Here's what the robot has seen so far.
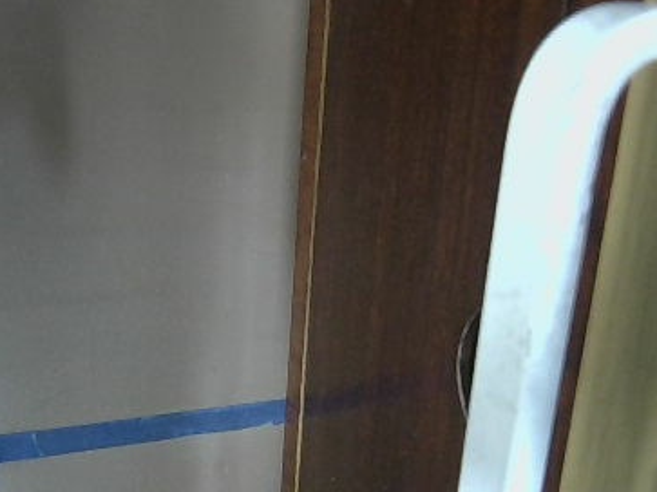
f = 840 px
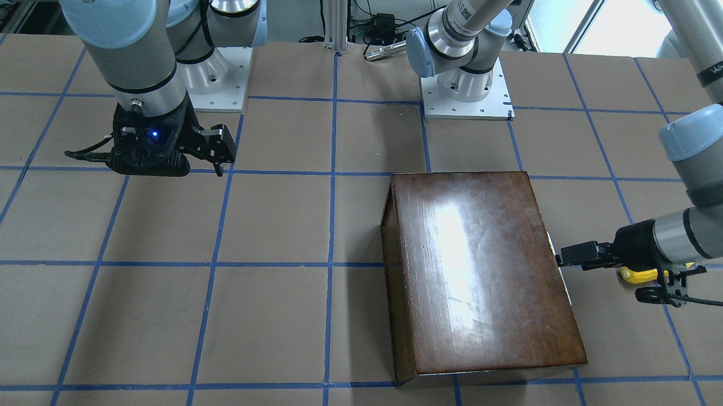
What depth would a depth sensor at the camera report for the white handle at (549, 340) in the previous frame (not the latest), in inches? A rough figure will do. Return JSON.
{"estimate_in": 5}

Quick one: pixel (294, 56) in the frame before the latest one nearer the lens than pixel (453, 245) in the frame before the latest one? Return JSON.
{"estimate": false}

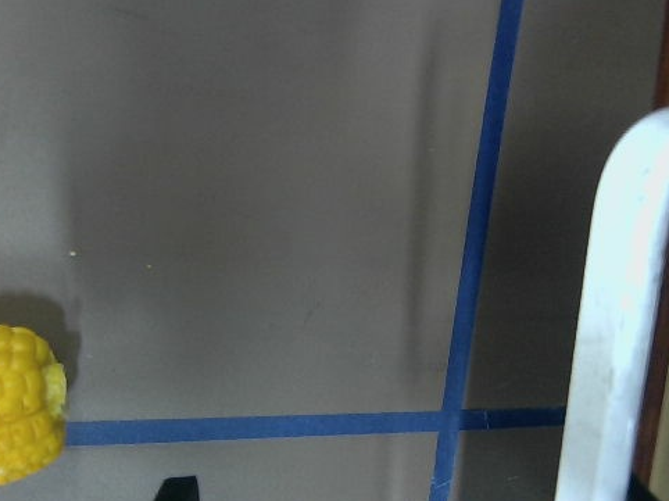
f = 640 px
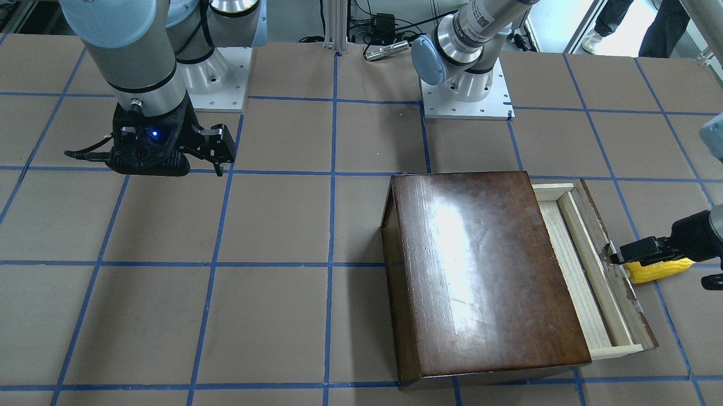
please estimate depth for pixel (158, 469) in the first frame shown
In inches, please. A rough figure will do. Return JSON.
{"estimate_in": 12}

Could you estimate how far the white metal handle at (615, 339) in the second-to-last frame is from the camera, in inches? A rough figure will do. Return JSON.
{"estimate_in": 5}

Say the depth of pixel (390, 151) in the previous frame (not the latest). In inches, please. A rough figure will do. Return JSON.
{"estimate_in": 10}

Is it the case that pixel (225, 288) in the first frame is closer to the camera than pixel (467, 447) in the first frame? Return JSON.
{"estimate": false}

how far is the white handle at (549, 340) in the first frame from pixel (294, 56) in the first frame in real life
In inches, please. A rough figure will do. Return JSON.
{"estimate_in": 7}

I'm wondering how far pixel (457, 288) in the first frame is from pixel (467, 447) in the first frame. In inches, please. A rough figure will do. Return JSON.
{"estimate_in": 3}

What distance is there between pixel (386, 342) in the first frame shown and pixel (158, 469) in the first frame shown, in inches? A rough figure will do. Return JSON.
{"estimate_in": 4}

